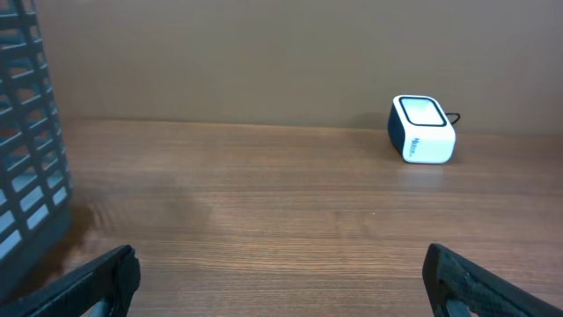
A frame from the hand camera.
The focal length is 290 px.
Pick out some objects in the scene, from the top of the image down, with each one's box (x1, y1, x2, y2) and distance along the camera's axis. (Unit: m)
- gray plastic basket: [0, 0, 71, 299], 0.272 m
- white cube speaker: [388, 95, 456, 164], 0.486 m

